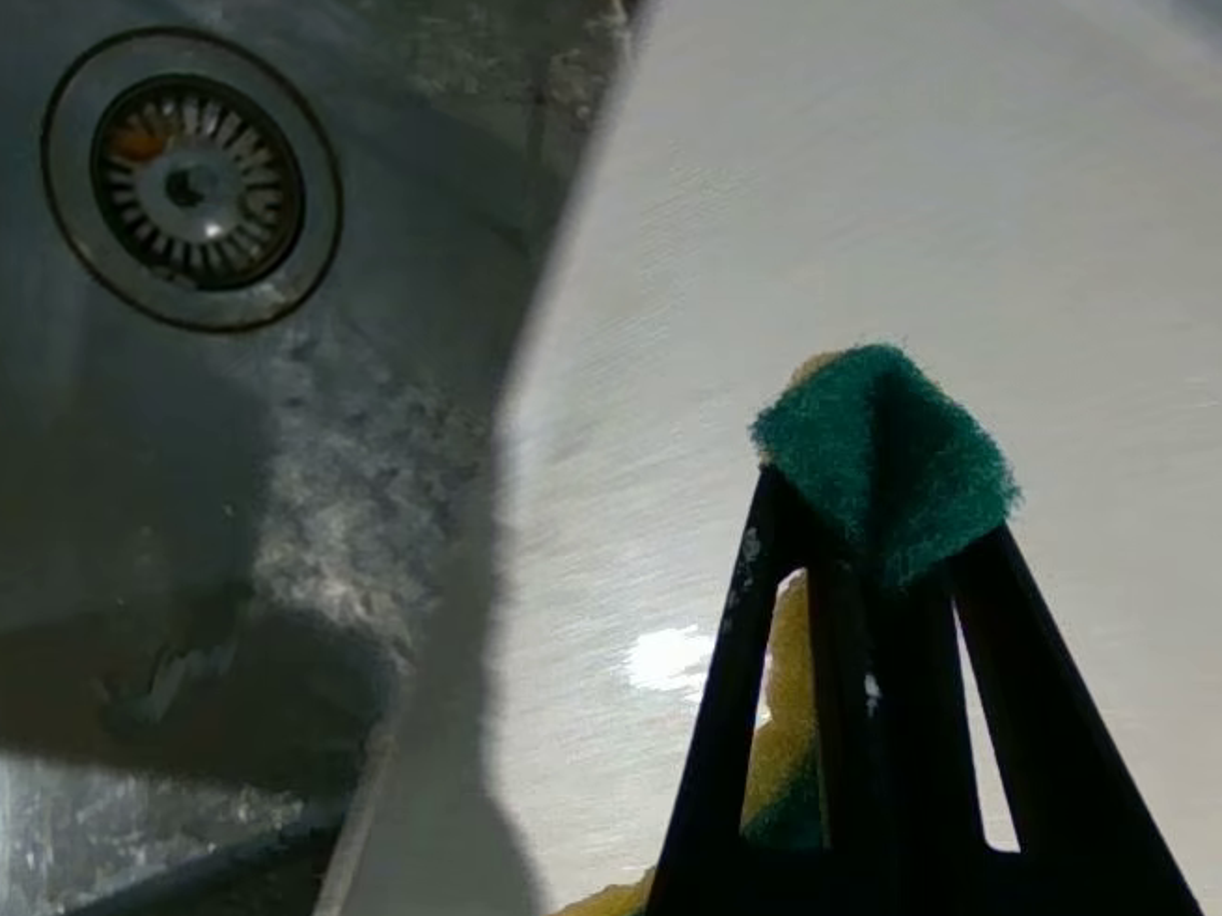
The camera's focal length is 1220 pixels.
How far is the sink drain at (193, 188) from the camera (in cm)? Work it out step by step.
Actual size ~ 11.7 cm
Opposite edges: (193, 34), (193, 325)
Apparent size = 325 - 34 = 291 px
Depth = focal length * actual size / apparent size = 1220 * 11.7 / 291 = 49.1 cm
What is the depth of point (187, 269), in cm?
48.5
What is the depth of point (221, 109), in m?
0.495
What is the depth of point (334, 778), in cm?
51.4
